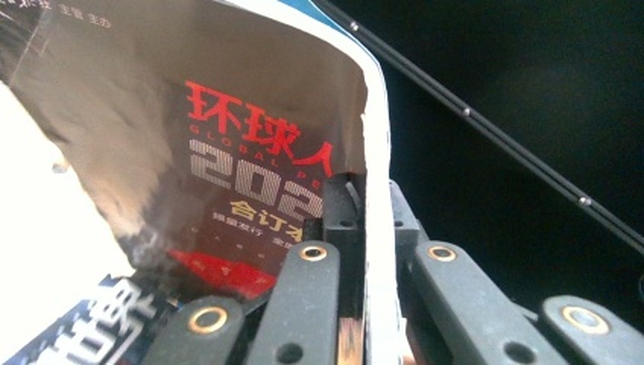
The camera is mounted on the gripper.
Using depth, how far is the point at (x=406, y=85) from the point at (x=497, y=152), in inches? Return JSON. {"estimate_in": 15.4}
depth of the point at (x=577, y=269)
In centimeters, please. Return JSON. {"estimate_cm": 113.1}
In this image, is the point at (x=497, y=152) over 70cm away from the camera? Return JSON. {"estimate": true}
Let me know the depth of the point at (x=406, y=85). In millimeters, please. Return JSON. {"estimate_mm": 1186}
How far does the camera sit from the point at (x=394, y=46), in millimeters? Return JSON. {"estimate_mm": 1159}
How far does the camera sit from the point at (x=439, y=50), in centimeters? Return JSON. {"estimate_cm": 109.8}
